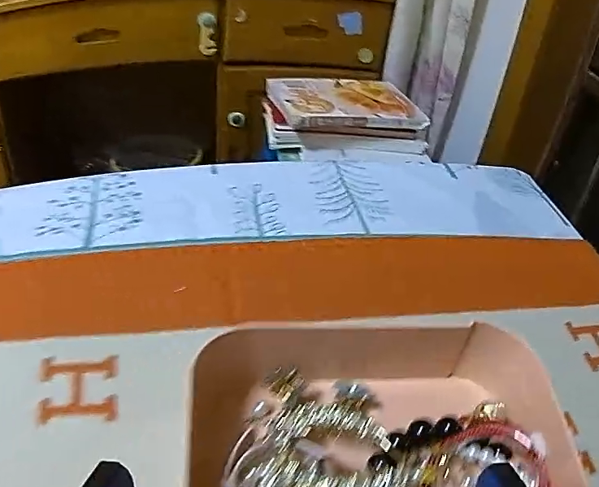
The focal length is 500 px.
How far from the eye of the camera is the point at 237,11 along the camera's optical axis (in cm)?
91.1

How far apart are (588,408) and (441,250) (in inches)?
6.27

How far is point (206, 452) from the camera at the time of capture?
20.0cm

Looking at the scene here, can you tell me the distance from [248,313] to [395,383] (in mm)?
98

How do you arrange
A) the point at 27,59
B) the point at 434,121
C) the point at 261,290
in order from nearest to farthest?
the point at 261,290 < the point at 27,59 < the point at 434,121

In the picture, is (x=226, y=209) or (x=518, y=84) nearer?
(x=226, y=209)

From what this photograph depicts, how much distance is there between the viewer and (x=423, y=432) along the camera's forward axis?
0.761ft

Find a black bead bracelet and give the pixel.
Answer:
[419, 435]

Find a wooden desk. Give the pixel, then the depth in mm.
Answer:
[106,37], 891 mm

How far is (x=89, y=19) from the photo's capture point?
0.860 meters

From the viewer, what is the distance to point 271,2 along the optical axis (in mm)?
907

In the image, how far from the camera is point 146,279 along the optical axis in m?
0.317

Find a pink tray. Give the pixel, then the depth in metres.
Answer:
(211, 371), 0.225 metres

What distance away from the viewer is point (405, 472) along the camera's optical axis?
0.201m

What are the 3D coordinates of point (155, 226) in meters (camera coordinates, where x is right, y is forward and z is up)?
(-0.106, 0.361, 0.015)

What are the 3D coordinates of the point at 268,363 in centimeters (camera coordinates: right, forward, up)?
(-1.6, 25.1, -6.1)

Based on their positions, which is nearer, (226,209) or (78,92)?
(226,209)

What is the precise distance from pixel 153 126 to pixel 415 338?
4.000 feet

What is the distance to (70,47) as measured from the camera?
88.6cm

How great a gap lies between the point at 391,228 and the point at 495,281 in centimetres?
9.0
